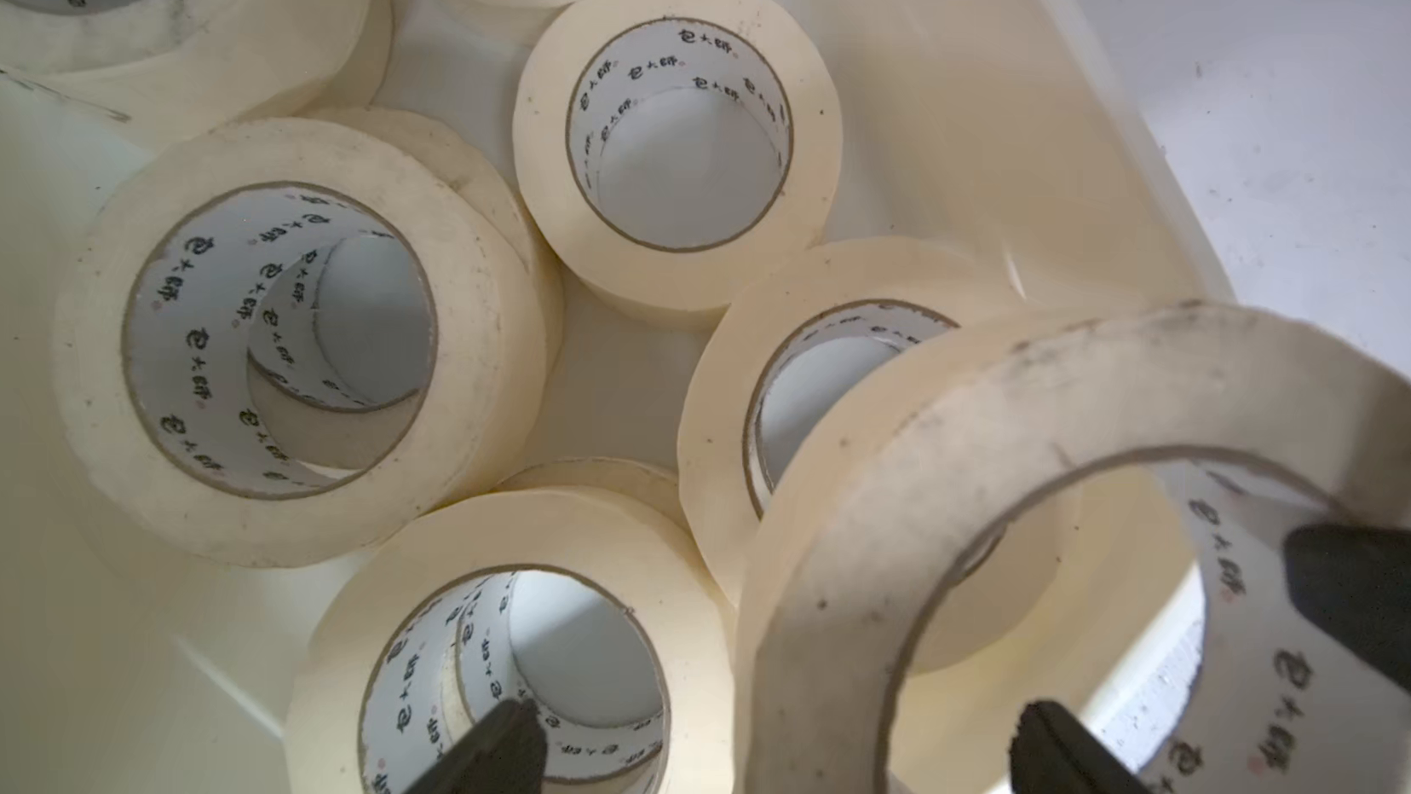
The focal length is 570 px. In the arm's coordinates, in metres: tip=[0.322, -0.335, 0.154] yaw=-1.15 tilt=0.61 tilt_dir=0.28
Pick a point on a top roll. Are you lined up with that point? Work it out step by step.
Top roll: at (234, 211)
Where the gripper would land if it went straight down: (780, 729)
Gap right in the image ~ -0.145 m
Gap up in the image ~ 0.107 m
Image right, in the arm's axes = (cos(yaw), sin(yaw)) = (cos(-1.15), sin(-1.15)) = (0.408, -0.913)
Image up, in the arm's axes = (-sin(yaw), cos(yaw)) = (0.913, 0.408)
Move = gap right * image right + gap up * image up = -0.145 * (0.408, -0.913) + 0.107 * (0.913, 0.408) = (0.039, 0.176) m
New position = tip + move = (0.322, -0.335) + (0.039, 0.176) = (0.361, -0.159) m
Length of the move = sqrt(0.039**2 + 0.176**2) = 0.180 m
Lined up (within 0.02 m)? 0.180 >= 0.02, so no
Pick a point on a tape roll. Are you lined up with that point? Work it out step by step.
Tape roll: at (677, 48)
Where the gripper would land if it went straight down: (780, 729)
Gap right in the image ~ -0.030 m
Gap up in the image ~ 0.191 m
Image right, in the arm's axes = (cos(yaw), sin(yaw)) = (cos(-1.15), sin(-1.15)) = (0.408, -0.913)
Image up, in the arm's axes = (-sin(yaw), cos(yaw)) = (0.913, 0.408)
Move = gap right * image right + gap up * image up = -0.030 * (0.408, -0.913) + 0.191 * (0.913, 0.408) = (0.162, 0.105) m
New position = tip + move = (0.322, -0.335) + (0.162, 0.105) = (0.484, -0.230) m
Length of the move = sqrt(0.162**2 + 0.105**2) = 0.193 m
Lined up (within 0.02 m)? 0.193 >= 0.02, so no
